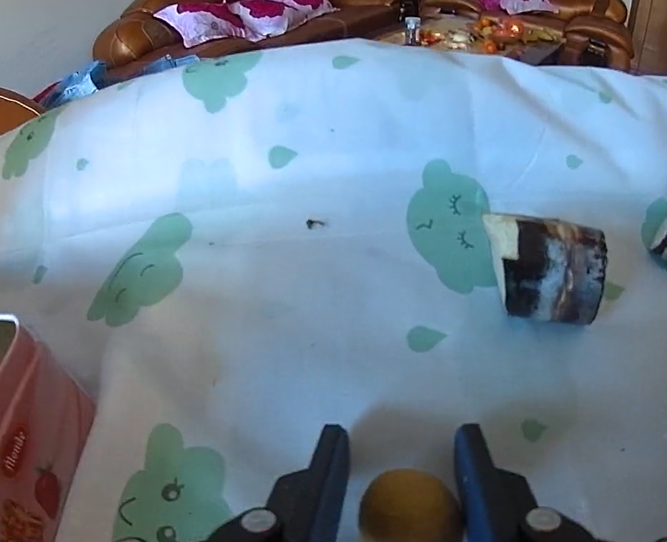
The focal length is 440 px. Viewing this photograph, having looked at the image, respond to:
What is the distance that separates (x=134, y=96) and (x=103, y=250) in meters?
0.088

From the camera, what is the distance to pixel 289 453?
0.124m

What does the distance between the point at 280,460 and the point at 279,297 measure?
6.8cm

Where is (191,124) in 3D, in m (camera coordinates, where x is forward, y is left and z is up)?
(0.211, 0.075, 0.077)

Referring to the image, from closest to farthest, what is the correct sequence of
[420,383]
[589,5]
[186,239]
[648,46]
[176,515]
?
[176,515] < [420,383] < [186,239] < [589,5] < [648,46]

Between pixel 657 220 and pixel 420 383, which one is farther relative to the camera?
pixel 657 220

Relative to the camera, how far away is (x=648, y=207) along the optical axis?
183 mm

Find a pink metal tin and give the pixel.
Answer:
(5,483)

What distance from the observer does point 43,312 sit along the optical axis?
18.7 cm

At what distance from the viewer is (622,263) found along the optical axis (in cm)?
17.0

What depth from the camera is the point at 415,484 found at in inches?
3.61

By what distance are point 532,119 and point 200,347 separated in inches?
7.21

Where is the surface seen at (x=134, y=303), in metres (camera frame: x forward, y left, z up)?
(0.180, 0.089, -0.012)

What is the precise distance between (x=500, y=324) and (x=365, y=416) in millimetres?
61

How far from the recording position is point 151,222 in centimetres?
21.1

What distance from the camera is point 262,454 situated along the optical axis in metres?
0.124

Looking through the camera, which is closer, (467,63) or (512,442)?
(512,442)

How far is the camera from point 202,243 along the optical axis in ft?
0.656
